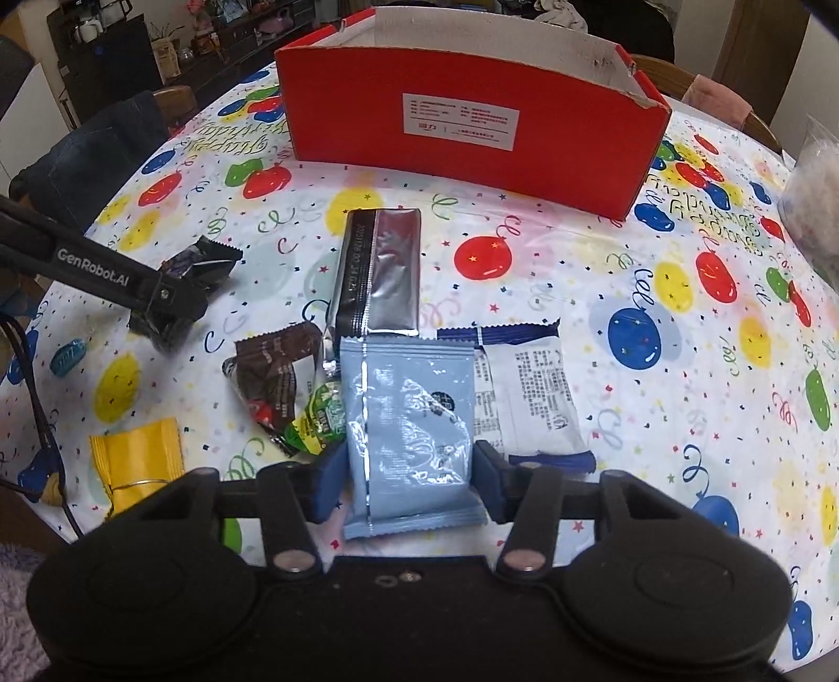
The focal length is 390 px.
Suppose a hand passes sideways just in front of the lens, blocking the pale yellow sachet at <135, 462> later than the light blue snack packet at <409, 392>. From which side, right or left, did it enter?
right
To make the pale yellow sachet at <135, 462>'s bounding box enclose the light blue snack packet at <409, 392> as well, do you extend it on the left or right side?
right
